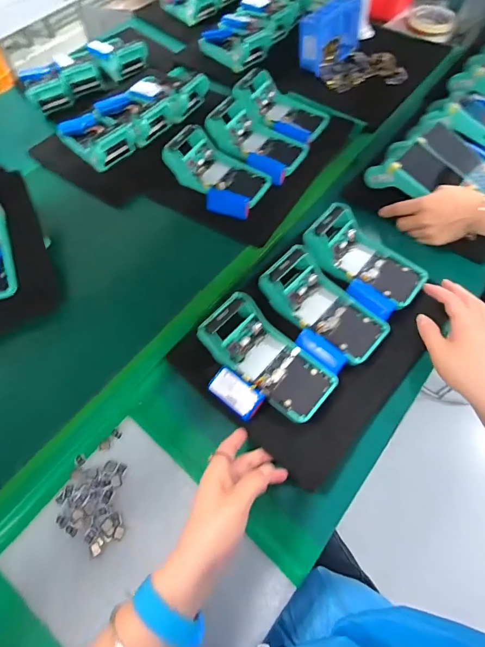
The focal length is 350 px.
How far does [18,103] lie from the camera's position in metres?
0.885

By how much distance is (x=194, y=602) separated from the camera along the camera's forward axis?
0.285m

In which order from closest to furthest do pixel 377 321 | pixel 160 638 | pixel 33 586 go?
pixel 160 638
pixel 33 586
pixel 377 321

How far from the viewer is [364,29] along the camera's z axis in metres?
0.808

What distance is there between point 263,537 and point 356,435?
0.155 meters

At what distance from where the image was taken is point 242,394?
42.1 centimetres

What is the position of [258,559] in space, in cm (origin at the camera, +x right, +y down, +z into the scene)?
(1.7, 24.3, 36.4)

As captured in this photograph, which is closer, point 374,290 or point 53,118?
point 374,290

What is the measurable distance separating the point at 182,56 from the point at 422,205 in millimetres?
703

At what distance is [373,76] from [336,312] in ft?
1.910

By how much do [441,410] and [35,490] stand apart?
0.823 meters

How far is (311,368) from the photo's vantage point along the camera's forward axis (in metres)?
0.443

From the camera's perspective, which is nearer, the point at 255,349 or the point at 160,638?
the point at 160,638

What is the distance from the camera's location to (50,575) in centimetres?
36.9

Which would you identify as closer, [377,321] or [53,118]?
[377,321]

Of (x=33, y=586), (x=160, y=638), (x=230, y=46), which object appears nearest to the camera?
(x=160, y=638)

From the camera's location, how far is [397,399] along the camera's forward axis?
443 millimetres

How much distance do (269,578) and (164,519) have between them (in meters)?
0.129

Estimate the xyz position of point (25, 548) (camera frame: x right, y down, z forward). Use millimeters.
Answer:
(-237, 247, 386)

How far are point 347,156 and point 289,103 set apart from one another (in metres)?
0.177

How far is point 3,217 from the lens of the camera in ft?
1.719

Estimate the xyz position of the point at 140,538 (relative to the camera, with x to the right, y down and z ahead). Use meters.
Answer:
(-0.113, 0.237, 0.389)

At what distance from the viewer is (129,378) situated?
48.1cm
